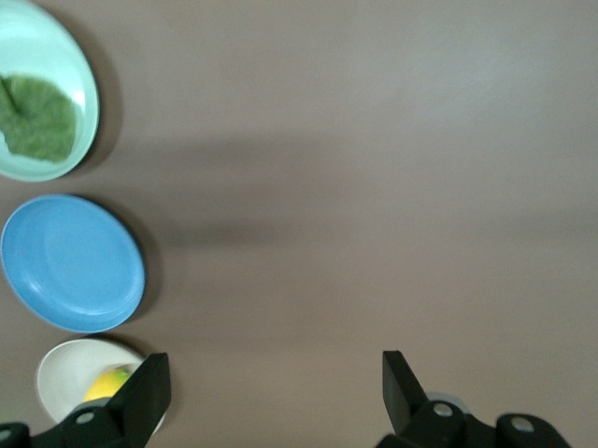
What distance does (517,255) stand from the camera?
441mm

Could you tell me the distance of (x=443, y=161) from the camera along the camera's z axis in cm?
41.5

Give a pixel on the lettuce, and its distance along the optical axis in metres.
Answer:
(36,121), 0.432 metres

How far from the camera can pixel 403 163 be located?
16.57 inches

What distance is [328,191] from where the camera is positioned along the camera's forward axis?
1.442ft

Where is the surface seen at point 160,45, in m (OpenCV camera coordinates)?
(-0.160, -0.204, 0.406)

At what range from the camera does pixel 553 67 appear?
37.5 centimetres

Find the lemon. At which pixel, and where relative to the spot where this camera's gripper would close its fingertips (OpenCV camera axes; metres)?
[108,383], offset (-0.265, 0.166, 0.349)

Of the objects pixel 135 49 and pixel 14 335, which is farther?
pixel 14 335

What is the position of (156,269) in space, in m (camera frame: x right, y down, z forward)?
(-0.199, 0.060, 0.495)

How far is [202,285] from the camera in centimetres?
49.6

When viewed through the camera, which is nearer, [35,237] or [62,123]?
[62,123]

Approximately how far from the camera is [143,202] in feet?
1.531

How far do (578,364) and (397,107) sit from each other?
1.374 ft

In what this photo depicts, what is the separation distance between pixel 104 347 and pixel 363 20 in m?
0.551

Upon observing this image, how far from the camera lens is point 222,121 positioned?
42.6cm

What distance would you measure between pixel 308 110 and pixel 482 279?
301 mm

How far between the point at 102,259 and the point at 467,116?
491mm

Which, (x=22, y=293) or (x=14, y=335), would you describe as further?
(x=14, y=335)
